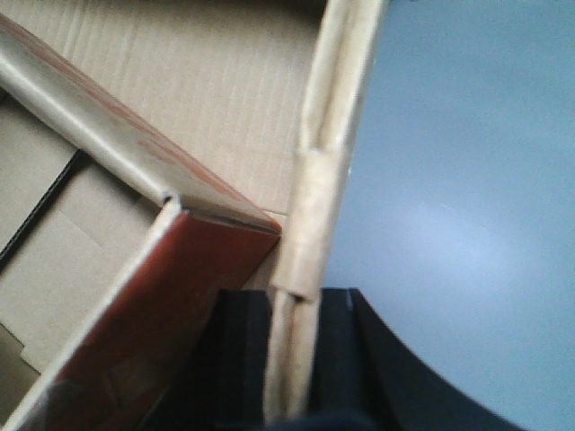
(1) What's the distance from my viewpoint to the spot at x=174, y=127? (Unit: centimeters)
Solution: 25.9 cm.
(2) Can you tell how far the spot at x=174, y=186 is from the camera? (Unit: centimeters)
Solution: 12.0 cm.
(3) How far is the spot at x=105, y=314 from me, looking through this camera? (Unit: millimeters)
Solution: 105 mm.
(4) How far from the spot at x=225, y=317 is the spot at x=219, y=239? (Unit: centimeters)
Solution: 4.5 cm.
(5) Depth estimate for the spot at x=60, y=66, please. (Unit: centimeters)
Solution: 22.9 cm.
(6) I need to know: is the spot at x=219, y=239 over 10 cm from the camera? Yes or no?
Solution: Yes.
